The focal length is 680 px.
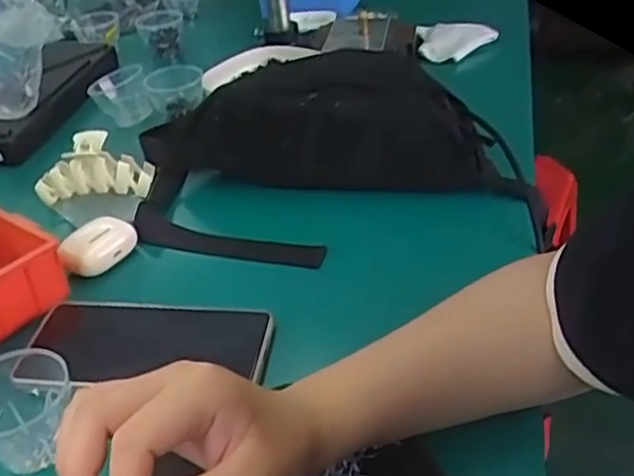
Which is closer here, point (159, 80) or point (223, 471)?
point (223, 471)

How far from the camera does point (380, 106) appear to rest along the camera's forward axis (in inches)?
22.62

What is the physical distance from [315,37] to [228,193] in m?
0.368

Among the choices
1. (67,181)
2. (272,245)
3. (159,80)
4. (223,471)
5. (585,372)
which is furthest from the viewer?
(159,80)

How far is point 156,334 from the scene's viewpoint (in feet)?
1.630

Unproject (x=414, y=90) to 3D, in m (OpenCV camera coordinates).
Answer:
(0.080, -0.122, 0.561)

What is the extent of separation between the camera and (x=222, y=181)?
25.15 inches

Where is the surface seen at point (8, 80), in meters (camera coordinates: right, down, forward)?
(-0.324, -0.166, 0.712)

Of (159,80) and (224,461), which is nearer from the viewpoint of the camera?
(224,461)

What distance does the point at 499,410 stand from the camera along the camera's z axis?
388 millimetres

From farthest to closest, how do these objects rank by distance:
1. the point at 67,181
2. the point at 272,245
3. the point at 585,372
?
the point at 67,181, the point at 272,245, the point at 585,372

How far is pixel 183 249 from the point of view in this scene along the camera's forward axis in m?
0.563

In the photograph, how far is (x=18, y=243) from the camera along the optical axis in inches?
20.39

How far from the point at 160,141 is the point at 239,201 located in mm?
96

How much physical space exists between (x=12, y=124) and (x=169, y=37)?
0.904ft

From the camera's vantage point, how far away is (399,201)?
0.582m

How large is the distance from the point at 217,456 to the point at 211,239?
1.007 ft

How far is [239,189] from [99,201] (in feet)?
0.421

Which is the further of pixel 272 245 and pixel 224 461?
pixel 272 245

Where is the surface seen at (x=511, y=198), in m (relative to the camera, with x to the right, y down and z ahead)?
(0.169, -0.035, 0.589)

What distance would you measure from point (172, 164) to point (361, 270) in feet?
0.739

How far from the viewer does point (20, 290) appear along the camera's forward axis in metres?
0.487

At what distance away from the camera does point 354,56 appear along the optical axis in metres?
0.726
